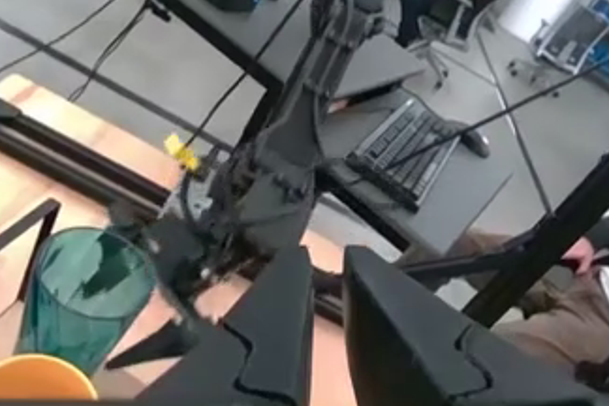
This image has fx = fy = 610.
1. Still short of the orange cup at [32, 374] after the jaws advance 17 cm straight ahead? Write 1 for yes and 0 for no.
1
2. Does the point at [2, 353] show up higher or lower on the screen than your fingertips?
The point at [2, 353] is lower in the photo.
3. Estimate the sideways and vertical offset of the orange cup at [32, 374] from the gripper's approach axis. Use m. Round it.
It's 0.18 m to the left and 0.23 m down.
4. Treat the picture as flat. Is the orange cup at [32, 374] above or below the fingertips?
The orange cup at [32, 374] appears below the fingertips in the picture.
